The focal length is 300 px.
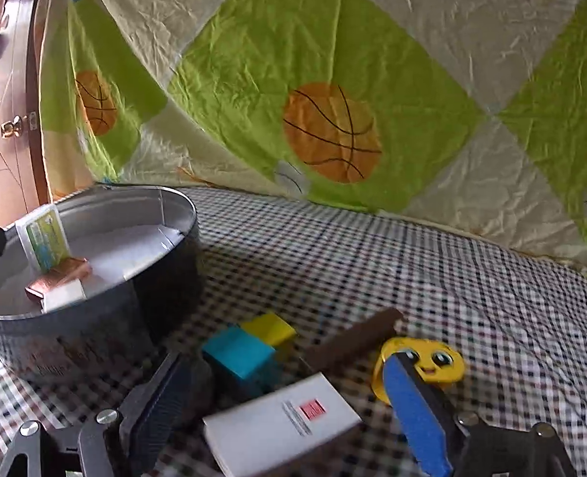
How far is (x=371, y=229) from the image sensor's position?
0.432m

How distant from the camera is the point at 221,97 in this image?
45.0 cm

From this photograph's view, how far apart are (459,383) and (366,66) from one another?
405mm

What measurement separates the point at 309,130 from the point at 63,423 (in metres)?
0.460

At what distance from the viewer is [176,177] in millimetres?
558

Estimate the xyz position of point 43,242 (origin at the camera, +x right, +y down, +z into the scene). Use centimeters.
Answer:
(-26.4, -0.6, 23.5)

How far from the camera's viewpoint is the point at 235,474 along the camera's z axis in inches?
4.05

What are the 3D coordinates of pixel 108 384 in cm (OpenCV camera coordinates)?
(-13.1, 9.9, 16.2)

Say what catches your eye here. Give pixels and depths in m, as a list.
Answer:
- yellow smiley toy [438, 362]: 0.170 m
- brown bar [353, 342]: 0.196 m
- round metal tin [89, 330]: 0.152 m
- white box [283, 432]: 0.127 m

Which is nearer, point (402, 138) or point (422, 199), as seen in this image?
point (402, 138)

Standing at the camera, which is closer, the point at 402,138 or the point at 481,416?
the point at 481,416

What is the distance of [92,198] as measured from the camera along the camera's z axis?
34.4cm

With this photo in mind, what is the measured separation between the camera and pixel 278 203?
49.7cm

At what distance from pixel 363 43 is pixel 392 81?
0.230 feet

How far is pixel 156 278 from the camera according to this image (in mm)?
190

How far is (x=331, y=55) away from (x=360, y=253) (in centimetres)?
28.9

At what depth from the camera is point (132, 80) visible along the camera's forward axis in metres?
0.477

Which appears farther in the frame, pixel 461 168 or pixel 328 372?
pixel 461 168
